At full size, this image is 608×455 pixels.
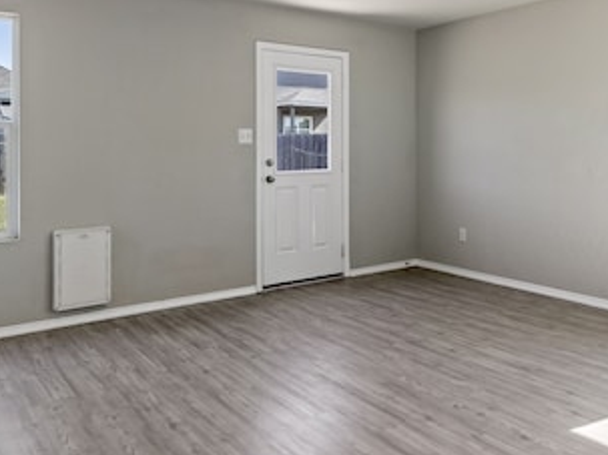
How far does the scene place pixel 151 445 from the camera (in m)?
2.86

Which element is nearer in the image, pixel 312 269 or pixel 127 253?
pixel 127 253

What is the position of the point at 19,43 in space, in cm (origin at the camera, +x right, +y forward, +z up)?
(-190, 448, 127)

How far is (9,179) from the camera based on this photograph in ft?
15.1

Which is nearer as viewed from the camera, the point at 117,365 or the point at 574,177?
the point at 117,365

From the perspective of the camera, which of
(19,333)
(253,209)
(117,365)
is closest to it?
(117,365)

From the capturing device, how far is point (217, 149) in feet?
17.4

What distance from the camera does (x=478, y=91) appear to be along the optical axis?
5624 mm

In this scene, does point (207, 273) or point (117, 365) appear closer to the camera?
point (117, 365)

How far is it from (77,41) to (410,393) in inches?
134

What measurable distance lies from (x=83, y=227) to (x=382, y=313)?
2.27 metres

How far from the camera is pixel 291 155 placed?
18.7 ft

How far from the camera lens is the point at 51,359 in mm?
4080

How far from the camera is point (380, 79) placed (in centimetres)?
610

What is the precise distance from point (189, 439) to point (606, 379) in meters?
2.12

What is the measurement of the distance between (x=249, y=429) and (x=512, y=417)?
1195mm

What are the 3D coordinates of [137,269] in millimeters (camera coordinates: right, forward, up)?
(-1226, 5061, -297)

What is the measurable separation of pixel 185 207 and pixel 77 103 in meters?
1.12

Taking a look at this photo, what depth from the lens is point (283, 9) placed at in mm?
5449

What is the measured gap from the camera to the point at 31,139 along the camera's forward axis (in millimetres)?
4577

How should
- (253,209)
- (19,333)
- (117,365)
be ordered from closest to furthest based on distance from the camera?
(117,365)
(19,333)
(253,209)

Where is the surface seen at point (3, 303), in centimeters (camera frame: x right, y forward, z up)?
(-196, 462, -48)

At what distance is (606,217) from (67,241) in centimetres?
398
